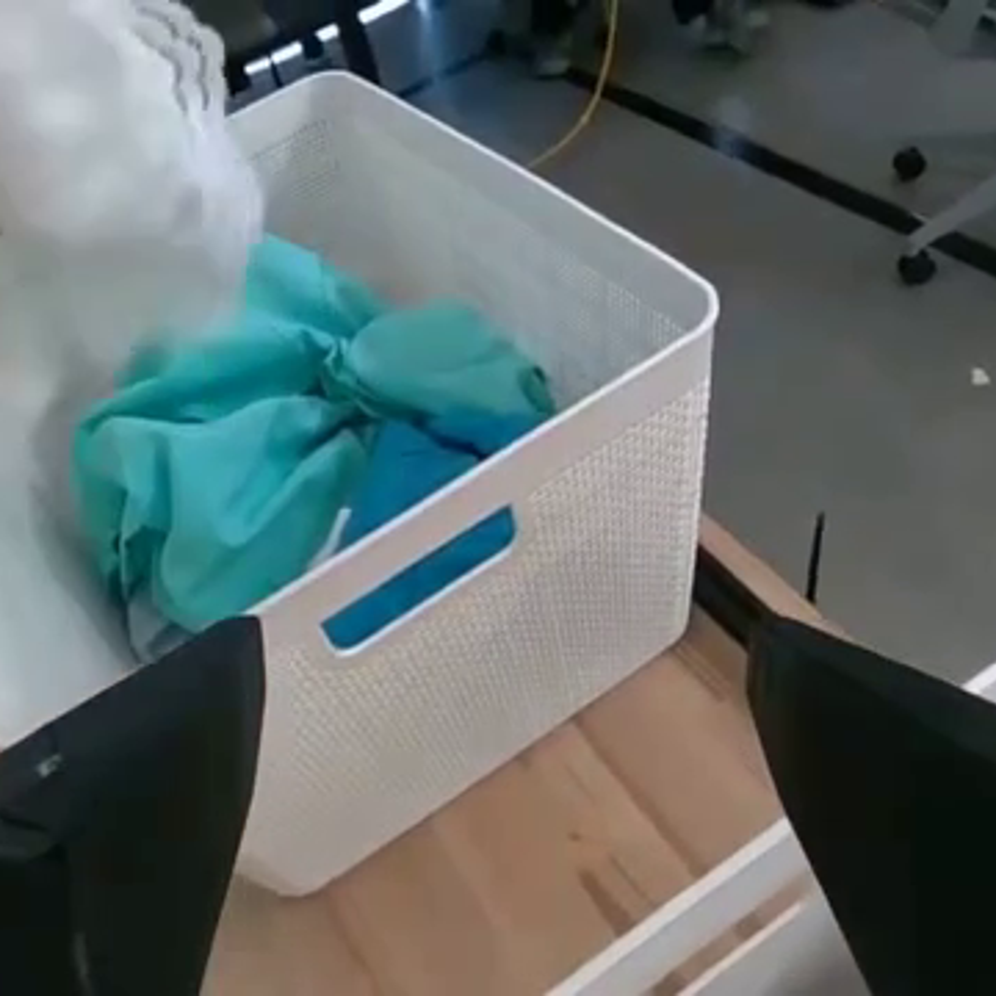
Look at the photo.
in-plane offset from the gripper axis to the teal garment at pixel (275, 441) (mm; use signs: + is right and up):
-90, -75
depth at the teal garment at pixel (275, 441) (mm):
455
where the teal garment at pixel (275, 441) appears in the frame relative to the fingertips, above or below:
above
